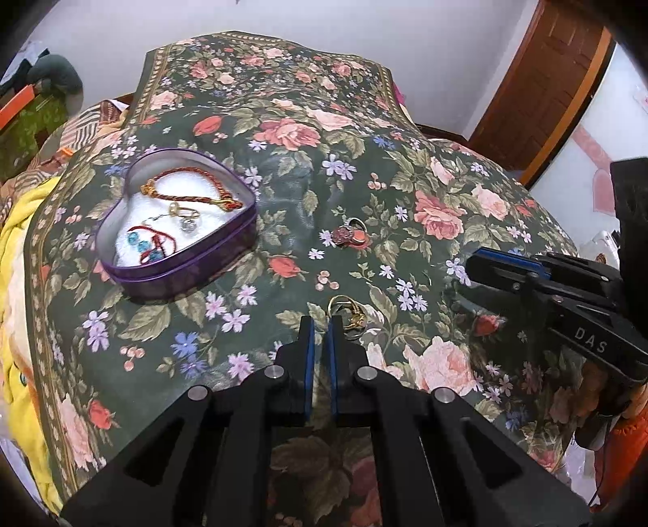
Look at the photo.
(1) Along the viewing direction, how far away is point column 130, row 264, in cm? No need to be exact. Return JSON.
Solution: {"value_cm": 10}
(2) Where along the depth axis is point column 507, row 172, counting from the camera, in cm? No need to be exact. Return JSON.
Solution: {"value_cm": 30}
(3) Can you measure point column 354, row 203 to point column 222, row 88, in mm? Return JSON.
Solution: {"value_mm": 471}
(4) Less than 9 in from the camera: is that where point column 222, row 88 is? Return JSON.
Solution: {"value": false}
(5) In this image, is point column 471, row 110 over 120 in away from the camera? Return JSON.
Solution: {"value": false}
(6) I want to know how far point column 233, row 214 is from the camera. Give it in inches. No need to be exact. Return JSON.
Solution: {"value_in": 5}
